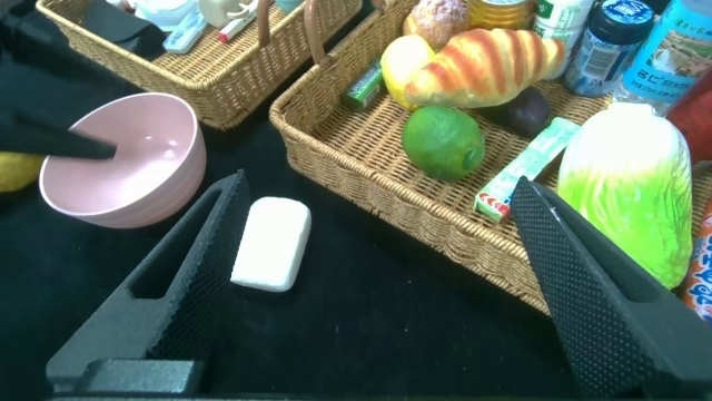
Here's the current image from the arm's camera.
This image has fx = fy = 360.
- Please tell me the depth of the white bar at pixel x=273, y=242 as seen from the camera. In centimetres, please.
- 32.4 cm.
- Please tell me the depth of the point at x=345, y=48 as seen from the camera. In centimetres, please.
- 39.0 cm.
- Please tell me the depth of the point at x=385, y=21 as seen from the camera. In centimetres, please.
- 42.5 cm.
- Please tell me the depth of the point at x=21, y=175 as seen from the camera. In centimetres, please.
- 40.5 cm.
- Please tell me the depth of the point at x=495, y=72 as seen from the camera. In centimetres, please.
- 30.8 cm.
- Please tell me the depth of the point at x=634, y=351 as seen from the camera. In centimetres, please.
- 6.7 cm.
